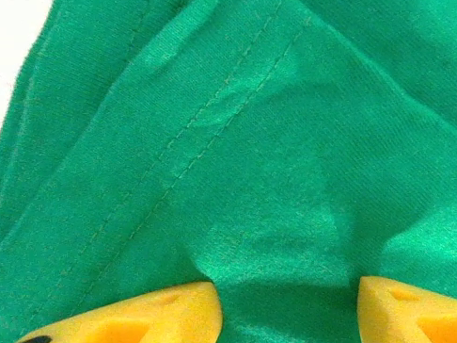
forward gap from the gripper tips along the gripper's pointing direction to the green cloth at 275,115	0.008 m
